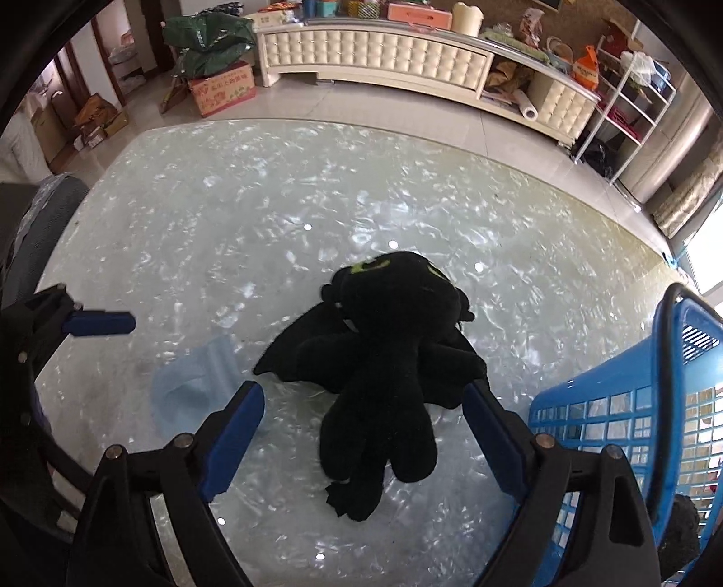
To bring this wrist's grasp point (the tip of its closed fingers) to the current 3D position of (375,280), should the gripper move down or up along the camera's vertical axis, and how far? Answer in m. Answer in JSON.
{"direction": "up", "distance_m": 0.050}

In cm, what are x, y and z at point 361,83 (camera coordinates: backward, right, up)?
(-108.7, -1.0, 115.7)

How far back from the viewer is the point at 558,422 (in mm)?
119

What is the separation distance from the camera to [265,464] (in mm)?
145

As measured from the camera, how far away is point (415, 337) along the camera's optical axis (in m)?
0.13

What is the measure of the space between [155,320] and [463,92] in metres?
1.44

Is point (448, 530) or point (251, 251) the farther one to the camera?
point (251, 251)

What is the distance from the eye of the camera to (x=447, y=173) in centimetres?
24.3

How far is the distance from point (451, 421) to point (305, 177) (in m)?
0.23

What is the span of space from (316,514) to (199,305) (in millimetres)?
166

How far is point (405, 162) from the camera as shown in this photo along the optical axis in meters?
0.24

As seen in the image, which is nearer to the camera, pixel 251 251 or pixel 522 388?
pixel 522 388

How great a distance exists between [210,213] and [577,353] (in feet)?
1.13

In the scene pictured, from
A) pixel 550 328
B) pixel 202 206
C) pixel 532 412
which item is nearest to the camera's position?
pixel 532 412

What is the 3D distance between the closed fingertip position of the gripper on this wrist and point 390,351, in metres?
0.02

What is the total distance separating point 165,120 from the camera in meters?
1.03

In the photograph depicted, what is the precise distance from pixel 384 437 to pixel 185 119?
171.4 cm

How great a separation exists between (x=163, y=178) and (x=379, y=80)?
1246 mm

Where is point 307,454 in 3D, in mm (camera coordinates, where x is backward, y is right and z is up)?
(-149, -34, -89)

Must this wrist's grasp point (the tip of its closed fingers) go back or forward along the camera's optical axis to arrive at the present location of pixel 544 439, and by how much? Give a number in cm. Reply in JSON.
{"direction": "back", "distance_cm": 6.4}

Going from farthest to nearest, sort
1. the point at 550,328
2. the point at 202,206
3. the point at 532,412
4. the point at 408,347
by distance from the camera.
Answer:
the point at 202,206, the point at 550,328, the point at 532,412, the point at 408,347

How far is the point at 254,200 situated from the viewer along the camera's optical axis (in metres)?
0.22

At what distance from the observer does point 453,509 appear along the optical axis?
0.450 ft

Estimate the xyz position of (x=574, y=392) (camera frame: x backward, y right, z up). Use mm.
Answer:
(-116, 117, -47)

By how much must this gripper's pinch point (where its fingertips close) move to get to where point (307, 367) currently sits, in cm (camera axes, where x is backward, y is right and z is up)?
(-0.9, -3.0, 0.6)

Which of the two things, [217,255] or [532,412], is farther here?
[217,255]

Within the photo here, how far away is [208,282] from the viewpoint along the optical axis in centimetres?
18.9
